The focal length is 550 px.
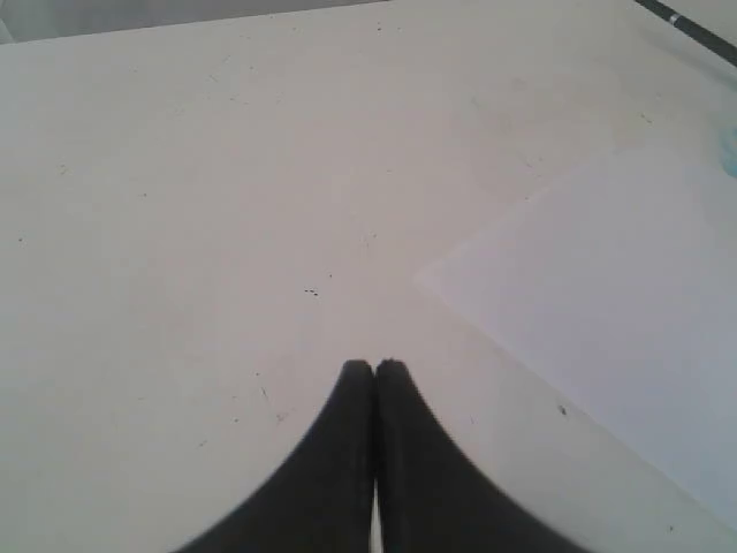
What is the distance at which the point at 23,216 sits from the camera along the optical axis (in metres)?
0.257

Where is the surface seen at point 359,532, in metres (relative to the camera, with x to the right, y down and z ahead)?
(0.000, 0.031, 0.062)

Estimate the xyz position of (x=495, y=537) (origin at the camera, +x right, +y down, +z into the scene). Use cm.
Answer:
(1.5, 3.1, 6.2)

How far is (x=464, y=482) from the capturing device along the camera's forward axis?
2.93 inches

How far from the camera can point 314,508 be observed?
0.217 ft

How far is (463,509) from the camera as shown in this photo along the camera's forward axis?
0.068 metres

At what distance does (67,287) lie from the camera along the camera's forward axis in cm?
23.7

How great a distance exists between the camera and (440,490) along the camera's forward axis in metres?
0.072

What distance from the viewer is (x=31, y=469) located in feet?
0.618

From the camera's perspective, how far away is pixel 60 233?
255mm

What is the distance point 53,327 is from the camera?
224mm
